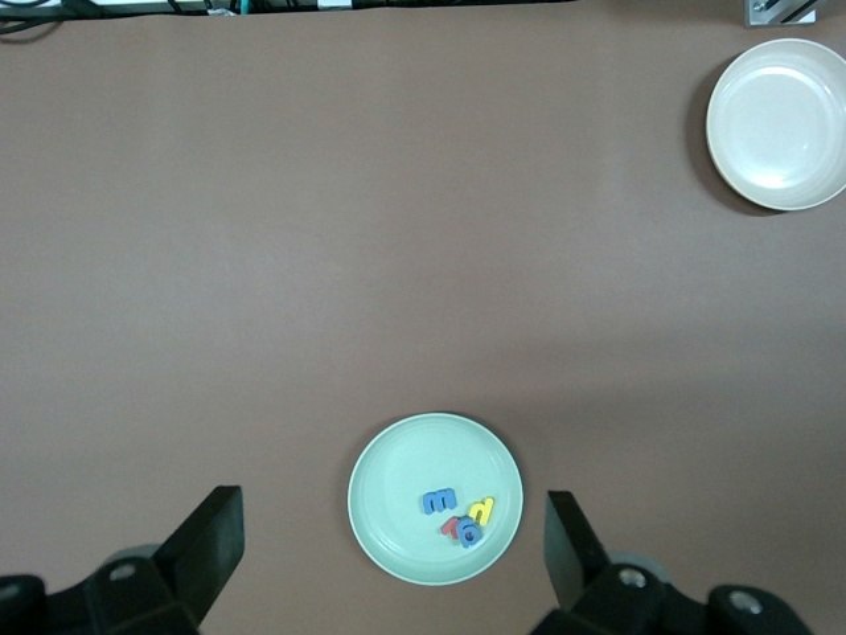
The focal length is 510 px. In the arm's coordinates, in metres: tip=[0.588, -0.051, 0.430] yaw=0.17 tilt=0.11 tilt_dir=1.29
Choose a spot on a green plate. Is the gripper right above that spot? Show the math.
Green plate: pixel (436, 450)
Going straight down, the gripper lands at: (401, 380)
Gap right in the image ≈ 0.039 m
Gap up in the image ≈ -0.084 m
Image right, in the arm's axes = (cos(yaw), sin(yaw)) = (cos(0.17), sin(0.17)) = (0.986, 0.169)
Image up, in the arm's axes = (-sin(yaw), cos(yaw)) = (-0.169, 0.986)
Move = gap right · image right + gap up · image up = 0.039 · (0.986, 0.169) + (-0.084) · (-0.169, 0.986) = (0.053, -0.076) m
Target = tip + move = (0.588, -0.051) + (0.053, -0.076) = (0.641, -0.127) m
Length of the move = √(0.053² + (-0.076)²) = 0.093 m
Lined up (within 0.02 m)? 0.093 ≥ 0.02, so no
